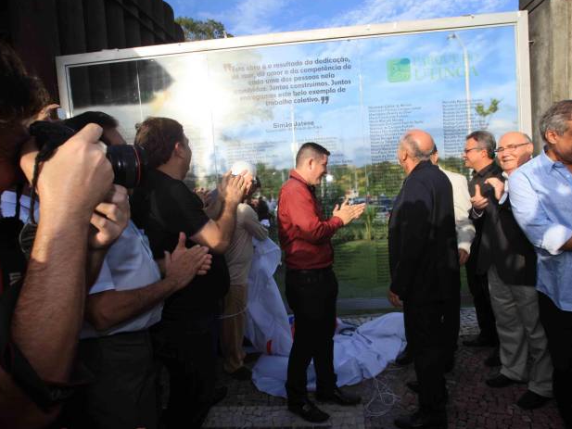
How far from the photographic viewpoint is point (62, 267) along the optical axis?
818 millimetres

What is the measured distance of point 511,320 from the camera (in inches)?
123

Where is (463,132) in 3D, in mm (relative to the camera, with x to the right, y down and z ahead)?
(1922, -894, 4242)

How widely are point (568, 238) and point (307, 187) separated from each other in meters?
1.66

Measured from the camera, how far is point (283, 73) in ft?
14.9

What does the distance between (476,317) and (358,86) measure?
2818 millimetres

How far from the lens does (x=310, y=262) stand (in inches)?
114

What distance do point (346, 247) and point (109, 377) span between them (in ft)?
11.2

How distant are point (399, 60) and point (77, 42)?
392cm

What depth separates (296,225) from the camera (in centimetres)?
289

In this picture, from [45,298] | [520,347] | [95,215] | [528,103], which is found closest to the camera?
[45,298]

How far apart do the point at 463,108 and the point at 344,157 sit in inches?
54.4

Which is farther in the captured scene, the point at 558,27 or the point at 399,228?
the point at 558,27

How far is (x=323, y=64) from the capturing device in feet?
14.6

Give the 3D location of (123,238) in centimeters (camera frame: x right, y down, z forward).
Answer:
(-69, 10, 177)

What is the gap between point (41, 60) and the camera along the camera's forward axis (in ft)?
14.9

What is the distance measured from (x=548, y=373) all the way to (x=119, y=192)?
3.05 m

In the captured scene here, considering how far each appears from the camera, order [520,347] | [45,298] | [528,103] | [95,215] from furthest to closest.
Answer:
[528,103] > [520,347] > [95,215] > [45,298]

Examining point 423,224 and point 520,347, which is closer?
point 423,224

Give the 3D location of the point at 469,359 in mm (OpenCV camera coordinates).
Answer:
(1699, 1345, 3591)

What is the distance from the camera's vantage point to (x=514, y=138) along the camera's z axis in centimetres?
332

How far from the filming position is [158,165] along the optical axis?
2.38 m

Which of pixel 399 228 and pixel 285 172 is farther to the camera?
pixel 285 172
